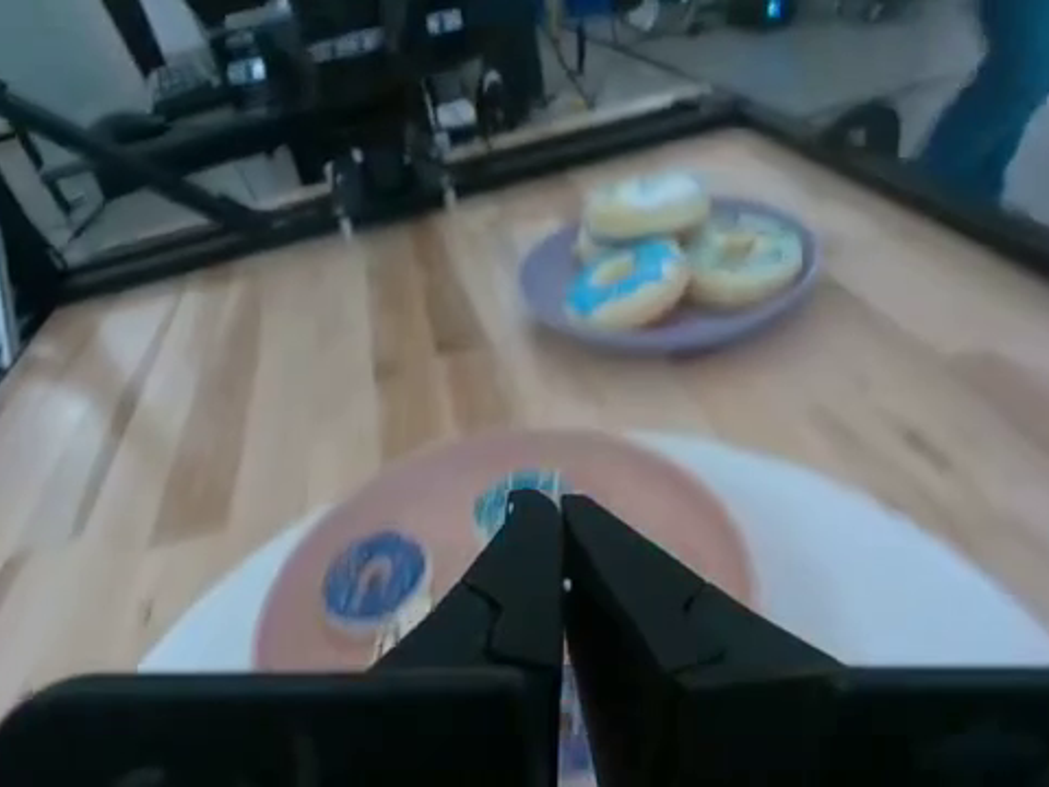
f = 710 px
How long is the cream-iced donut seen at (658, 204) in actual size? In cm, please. 7.6
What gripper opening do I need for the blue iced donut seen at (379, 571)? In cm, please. 4.7
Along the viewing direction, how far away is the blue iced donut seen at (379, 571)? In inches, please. 11.9
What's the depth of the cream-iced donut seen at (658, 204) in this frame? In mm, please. 431
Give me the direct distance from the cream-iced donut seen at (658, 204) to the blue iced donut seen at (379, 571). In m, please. 0.277
